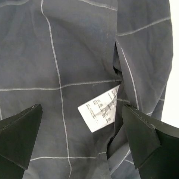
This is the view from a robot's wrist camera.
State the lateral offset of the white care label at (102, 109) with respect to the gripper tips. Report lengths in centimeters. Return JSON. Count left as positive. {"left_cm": -2.5}
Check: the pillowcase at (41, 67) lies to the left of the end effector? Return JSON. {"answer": true}
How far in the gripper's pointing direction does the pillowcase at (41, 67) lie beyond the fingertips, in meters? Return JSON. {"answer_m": 0.048}
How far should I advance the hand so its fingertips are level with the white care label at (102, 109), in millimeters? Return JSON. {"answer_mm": 13}
